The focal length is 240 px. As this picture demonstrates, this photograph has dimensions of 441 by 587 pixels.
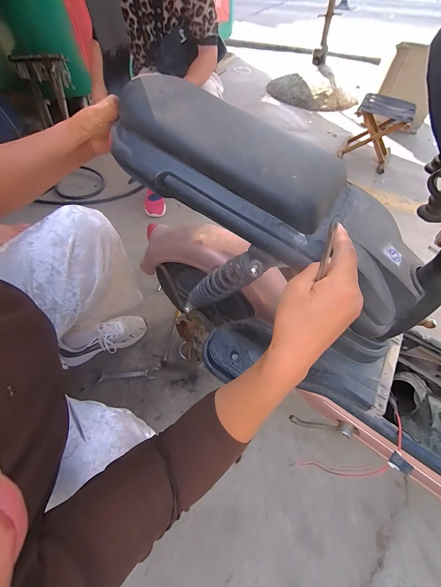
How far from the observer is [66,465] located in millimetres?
334

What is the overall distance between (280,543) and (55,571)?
1.858ft

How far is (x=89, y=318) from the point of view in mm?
567

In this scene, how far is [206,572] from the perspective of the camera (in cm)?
53.4

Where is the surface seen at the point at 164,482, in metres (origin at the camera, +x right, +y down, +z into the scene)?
(-0.064, 0.216, 0.278)

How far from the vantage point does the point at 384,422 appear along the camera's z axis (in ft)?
1.349

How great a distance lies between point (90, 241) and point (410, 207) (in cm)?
147.5

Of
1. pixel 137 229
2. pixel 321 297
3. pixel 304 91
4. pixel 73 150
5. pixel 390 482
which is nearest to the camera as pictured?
pixel 321 297

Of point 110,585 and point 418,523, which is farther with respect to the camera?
point 418,523

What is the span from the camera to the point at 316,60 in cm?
191.9

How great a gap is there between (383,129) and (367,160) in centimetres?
15.9

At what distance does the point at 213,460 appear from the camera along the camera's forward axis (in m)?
0.296

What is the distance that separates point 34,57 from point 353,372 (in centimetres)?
200.0

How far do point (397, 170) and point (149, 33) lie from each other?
1.455 m

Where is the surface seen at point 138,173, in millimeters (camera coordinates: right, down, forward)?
(-107, -157, 317)

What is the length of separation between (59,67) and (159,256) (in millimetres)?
1537

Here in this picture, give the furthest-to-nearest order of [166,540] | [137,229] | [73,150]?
[137,229] → [166,540] → [73,150]

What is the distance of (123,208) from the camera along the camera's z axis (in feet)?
3.710

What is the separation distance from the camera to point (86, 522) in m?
0.225

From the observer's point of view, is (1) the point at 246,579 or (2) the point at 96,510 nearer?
(2) the point at 96,510

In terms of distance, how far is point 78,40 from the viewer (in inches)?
52.89

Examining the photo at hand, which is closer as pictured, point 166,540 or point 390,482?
point 166,540

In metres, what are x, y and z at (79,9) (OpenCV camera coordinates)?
(-0.712, -1.435, 1.234)
